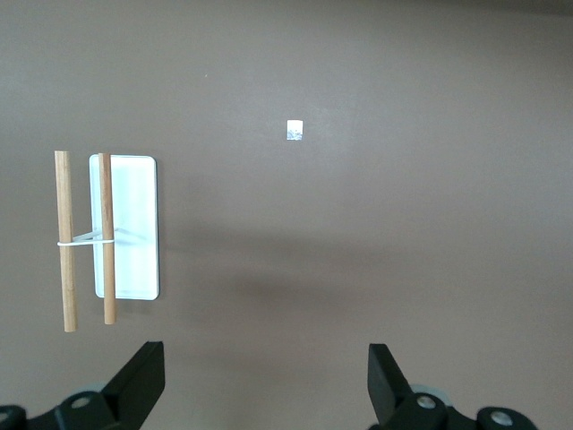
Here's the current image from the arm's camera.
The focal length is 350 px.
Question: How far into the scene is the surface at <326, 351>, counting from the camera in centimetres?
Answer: 60.1 centimeters

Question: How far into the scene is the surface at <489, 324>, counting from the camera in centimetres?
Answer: 58.9 centimeters

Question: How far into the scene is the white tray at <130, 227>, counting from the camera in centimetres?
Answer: 57.2 centimeters

